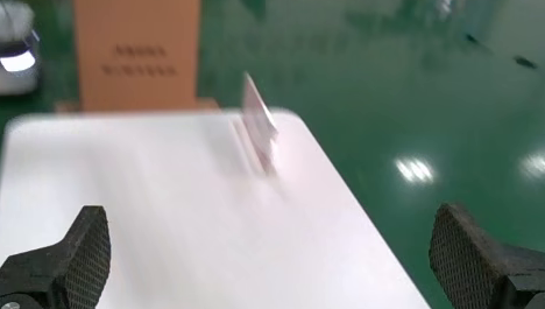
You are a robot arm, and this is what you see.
1. Next: pixel (174, 134) or pixel (345, 217), which is closer to the camera?
Pixel (345, 217).
2. need distance pixel (225, 198) to pixel (321, 120)
No need to be exact.
132 cm.
3. Pixel (483, 138) from pixel (345, 217), distance? No need to be exact.
146 cm.
